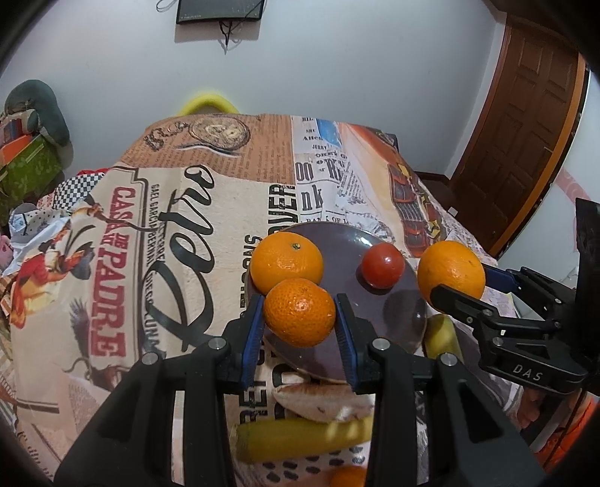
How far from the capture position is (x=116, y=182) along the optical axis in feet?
0.866

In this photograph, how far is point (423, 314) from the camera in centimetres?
21.6

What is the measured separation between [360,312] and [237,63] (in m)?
1.208

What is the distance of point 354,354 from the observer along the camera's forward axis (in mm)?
75

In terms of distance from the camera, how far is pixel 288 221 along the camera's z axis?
1.020ft

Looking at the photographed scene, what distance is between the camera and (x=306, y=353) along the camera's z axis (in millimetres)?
184

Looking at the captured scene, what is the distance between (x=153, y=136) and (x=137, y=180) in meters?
0.120

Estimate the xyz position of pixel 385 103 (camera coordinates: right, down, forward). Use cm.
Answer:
(55.7, -90.6, 125.4)

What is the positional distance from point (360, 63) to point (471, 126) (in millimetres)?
1289

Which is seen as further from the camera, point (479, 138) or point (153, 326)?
point (479, 138)

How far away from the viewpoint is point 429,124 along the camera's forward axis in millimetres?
1446

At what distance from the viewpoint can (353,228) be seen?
0.297 metres

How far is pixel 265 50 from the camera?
847mm

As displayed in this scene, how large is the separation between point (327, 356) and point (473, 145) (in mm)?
2252

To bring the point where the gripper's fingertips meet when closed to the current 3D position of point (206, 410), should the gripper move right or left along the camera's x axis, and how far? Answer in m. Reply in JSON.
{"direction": "left", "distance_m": 0.025}

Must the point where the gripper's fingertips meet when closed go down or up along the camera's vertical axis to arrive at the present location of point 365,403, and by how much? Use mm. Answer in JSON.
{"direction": "down", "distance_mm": 77}

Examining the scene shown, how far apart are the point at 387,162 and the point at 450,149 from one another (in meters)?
1.871

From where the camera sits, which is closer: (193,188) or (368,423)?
(368,423)

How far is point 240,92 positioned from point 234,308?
1170 mm

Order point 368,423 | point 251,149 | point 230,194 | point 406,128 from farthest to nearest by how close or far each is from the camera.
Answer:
point 406,128, point 251,149, point 230,194, point 368,423

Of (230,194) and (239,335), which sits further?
(230,194)

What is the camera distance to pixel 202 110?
37.99 inches

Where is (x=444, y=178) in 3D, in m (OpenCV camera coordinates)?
(1.432, -0.630, 1.932)

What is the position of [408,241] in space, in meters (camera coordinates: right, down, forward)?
(0.161, 0.001, 0.320)

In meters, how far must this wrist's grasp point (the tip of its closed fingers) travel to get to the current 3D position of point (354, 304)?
0.121

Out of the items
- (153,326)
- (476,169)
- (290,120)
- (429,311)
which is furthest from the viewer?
(476,169)

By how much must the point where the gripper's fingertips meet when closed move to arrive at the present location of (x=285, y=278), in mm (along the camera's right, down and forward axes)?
(-13, -4, 58)
